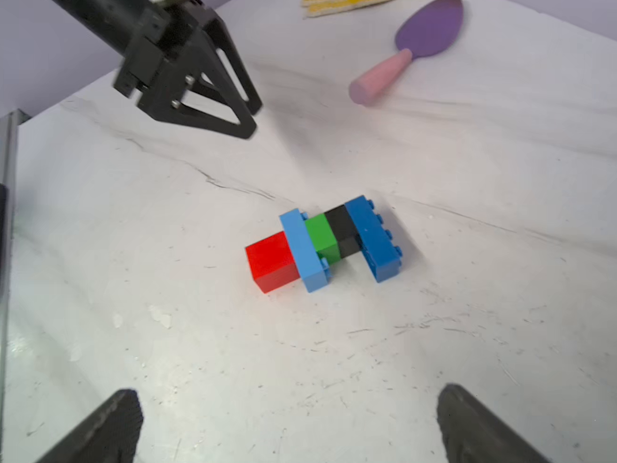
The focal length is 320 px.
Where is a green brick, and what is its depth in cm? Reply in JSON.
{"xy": [316, 224], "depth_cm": 28.8}
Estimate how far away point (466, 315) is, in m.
0.243
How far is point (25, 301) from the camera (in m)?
0.368
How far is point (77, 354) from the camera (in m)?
0.314
